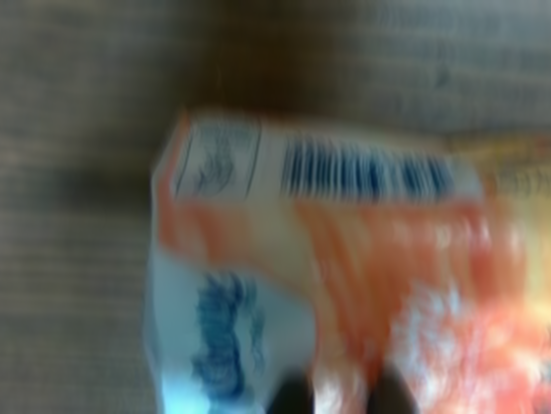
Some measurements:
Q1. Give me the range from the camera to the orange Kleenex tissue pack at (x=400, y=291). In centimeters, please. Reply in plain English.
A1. The estimated depth of the orange Kleenex tissue pack at (x=400, y=291) from the camera is 8.1 cm.

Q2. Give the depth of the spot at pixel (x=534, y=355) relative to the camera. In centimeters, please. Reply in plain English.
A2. Measured from the camera, the spot at pixel (x=534, y=355) is 8.4 cm away.

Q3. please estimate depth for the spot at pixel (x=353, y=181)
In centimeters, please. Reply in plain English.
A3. In this image, the depth of the spot at pixel (x=353, y=181) is roughly 8.5 cm.

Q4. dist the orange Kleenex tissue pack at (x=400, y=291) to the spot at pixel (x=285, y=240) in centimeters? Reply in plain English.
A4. The actual distance between the orange Kleenex tissue pack at (x=400, y=291) and the spot at pixel (x=285, y=240) is close to 1.8 cm.

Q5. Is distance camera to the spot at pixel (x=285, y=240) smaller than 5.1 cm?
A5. Nope

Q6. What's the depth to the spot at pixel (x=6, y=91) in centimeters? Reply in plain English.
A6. Judging by eye, the spot at pixel (x=6, y=91) is 10.7 cm from the camera.

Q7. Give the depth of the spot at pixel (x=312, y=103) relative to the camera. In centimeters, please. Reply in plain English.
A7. The spot at pixel (x=312, y=103) is at a depth of 10.3 cm.

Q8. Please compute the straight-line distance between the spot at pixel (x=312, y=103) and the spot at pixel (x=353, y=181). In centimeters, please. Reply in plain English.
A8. The Euclidean distance from the spot at pixel (x=312, y=103) to the spot at pixel (x=353, y=181) measures 2.4 cm.

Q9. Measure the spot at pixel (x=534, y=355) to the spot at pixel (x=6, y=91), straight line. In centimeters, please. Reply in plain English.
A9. The distance from the spot at pixel (x=534, y=355) to the spot at pixel (x=6, y=91) is 10.2 cm.

